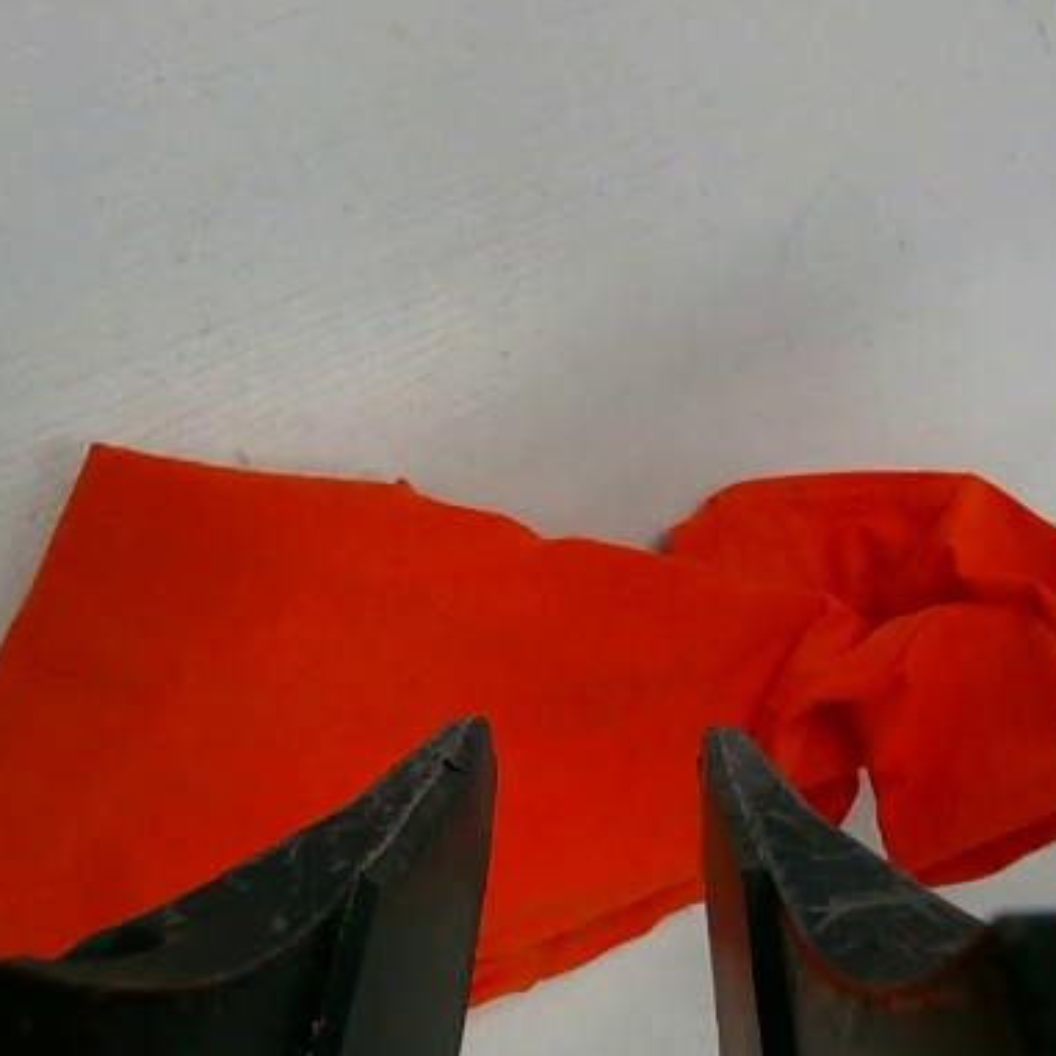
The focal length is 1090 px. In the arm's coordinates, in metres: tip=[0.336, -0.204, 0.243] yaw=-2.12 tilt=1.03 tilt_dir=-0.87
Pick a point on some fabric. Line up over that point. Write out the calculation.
Fabric: at (239, 642)
Going straight down, the gripper lands at: (320, 723)
Error right in the picture ~ -0.023 m
Error up in the picture ~ 0.024 m
Picture right, in the arm's axes = (cos(yaw), sin(yaw)) = (cos(-2.12), sin(-2.12)) = (-0.522, -0.853)
Picture up, in the arm's axes = (-sin(yaw), cos(yaw)) = (0.853, -0.522)
Move = error right * picture right + error up * picture up = -0.023 * (-0.522, -0.853) + 0.024 * (0.853, -0.522) = (0.032, 0.007) m
Target = tip + move = (0.336, -0.204) + (0.032, 0.007) = (0.368, -0.197) m
Length of the move = sqrt(0.032**2 + 0.007**2) = 0.033 m
Lined up already (within 0.02 m)? 0.033 >= 0.02, so no
